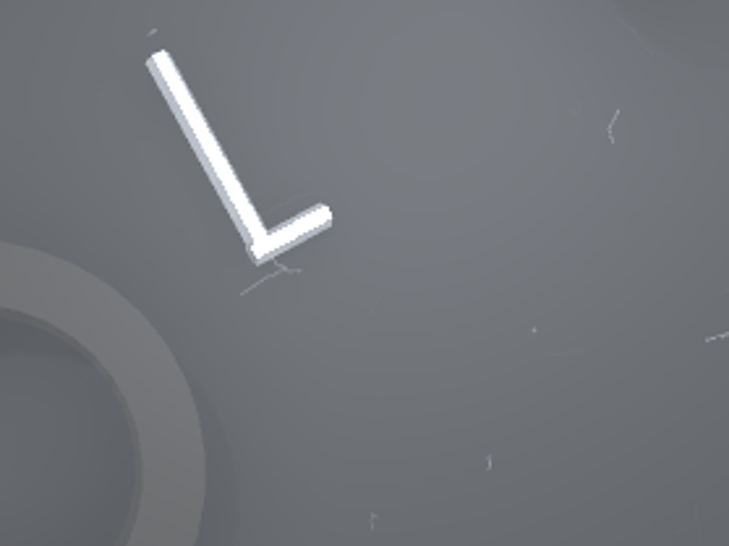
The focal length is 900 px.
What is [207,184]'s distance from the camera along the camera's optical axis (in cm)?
23.5

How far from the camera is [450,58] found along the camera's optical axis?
0.263 meters

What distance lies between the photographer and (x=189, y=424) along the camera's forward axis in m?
0.200

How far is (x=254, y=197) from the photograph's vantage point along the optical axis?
239mm

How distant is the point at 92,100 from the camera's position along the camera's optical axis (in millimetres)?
229

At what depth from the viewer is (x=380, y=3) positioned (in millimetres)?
259

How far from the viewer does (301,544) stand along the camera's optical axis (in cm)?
22.7

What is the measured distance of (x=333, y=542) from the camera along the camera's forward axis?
0.230m

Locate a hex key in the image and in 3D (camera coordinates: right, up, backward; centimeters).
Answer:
(226, 176), at (-3.6, 2.5, -23.1)
